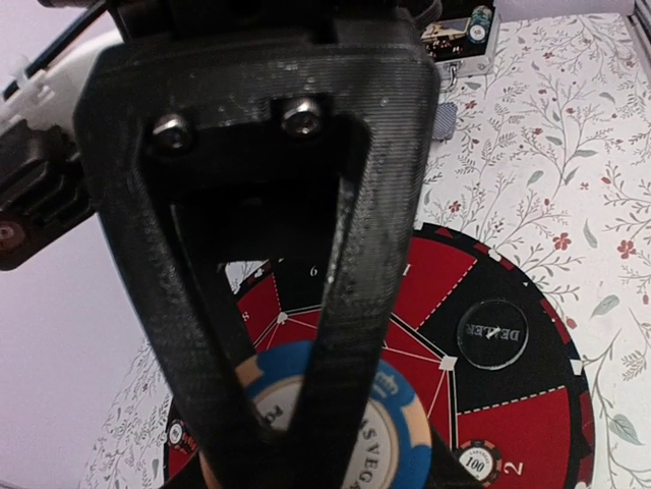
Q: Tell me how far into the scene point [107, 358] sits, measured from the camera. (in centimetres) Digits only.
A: 50.6
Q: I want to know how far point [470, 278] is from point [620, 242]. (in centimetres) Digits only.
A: 14.7
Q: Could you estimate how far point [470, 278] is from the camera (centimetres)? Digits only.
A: 29.5
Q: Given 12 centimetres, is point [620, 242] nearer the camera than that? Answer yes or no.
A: no
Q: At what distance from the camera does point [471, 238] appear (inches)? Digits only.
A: 12.5
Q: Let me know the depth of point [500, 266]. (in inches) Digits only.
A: 11.2
